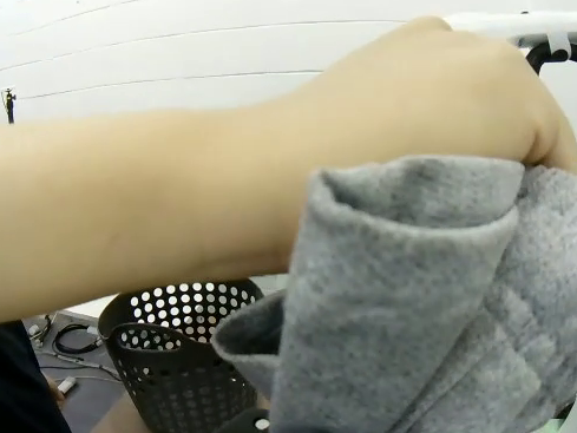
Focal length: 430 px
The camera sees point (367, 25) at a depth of 1.51m.
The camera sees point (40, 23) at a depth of 1.79m.
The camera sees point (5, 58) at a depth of 1.89m.
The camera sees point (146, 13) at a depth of 1.67m.
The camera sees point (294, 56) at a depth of 1.60m.
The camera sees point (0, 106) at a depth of 1.98m.
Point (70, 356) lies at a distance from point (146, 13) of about 1.85m.
